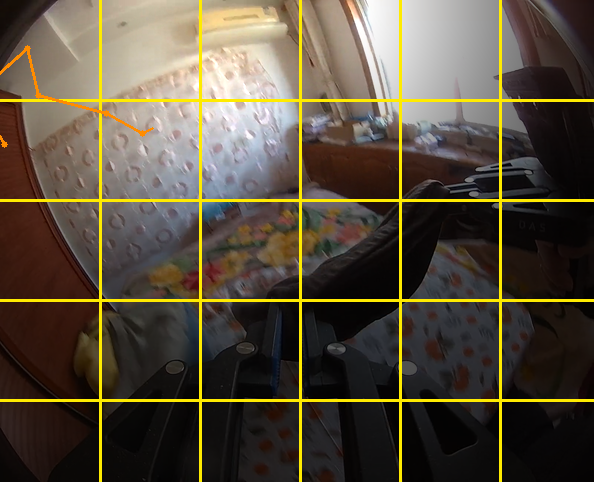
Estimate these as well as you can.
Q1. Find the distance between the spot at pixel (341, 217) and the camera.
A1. 3.8 ft.

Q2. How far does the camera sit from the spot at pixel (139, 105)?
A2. 4.2 ft.

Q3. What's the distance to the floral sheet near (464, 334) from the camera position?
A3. 0.9 ft.

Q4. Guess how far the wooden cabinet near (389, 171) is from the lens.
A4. 4.7 ft.

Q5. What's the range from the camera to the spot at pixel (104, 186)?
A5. 4.5 ft.

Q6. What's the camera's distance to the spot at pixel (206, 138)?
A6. 5.6 ft.

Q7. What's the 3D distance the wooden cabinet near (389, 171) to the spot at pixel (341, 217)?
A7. 2.1 ft.

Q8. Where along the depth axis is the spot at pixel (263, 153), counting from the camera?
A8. 6.5 ft.

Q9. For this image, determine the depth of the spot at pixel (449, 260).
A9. 1.3 ft.

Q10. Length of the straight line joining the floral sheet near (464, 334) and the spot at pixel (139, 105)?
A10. 7.3 ft.

